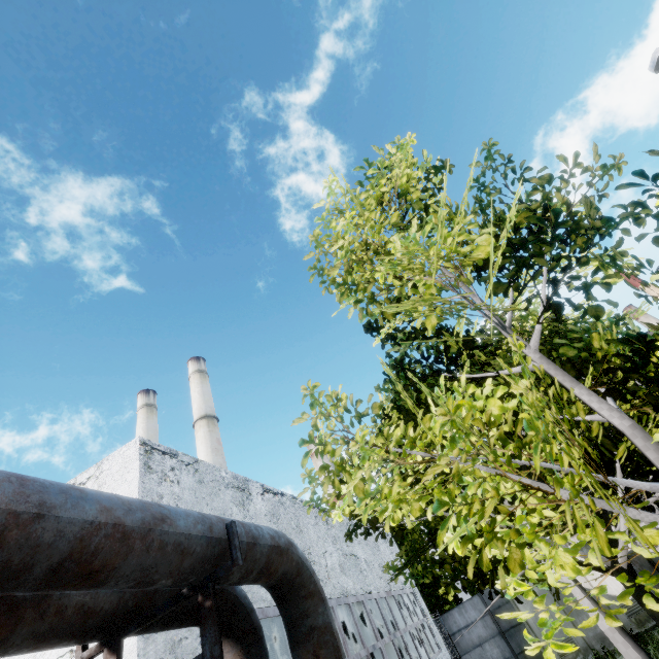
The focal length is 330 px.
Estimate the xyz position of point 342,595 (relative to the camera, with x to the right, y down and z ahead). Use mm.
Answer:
(374, 7731, 9570)

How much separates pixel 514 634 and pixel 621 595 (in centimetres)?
2278

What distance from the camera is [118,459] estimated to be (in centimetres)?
592

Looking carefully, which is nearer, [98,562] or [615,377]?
[98,562]

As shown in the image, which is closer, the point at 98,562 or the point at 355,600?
the point at 98,562

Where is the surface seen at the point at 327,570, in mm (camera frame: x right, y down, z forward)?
(-45, 7076, 9656)

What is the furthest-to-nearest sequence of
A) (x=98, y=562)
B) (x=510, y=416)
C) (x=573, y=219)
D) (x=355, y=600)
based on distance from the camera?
(x=355, y=600) → (x=573, y=219) → (x=510, y=416) → (x=98, y=562)

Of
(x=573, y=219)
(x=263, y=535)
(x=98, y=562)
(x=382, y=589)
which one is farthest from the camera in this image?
(x=382, y=589)

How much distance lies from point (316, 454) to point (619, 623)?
2.23 meters

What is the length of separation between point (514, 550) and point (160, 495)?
18.0 feet

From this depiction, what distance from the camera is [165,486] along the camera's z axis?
593cm

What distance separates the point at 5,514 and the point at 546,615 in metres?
3.55

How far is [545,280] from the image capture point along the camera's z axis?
414cm

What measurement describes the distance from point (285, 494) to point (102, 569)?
340 inches

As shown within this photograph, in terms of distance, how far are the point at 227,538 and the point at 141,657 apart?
251cm

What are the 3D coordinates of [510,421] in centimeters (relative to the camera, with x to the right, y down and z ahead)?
(148, 75, 270)

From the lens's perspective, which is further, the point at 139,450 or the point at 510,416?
the point at 139,450

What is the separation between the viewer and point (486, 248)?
3.97m

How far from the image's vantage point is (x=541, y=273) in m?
3.77

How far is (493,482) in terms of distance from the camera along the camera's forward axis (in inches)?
131

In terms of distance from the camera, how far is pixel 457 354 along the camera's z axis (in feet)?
15.8

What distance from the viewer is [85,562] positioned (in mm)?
2068

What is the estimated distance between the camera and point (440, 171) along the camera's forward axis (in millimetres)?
6016
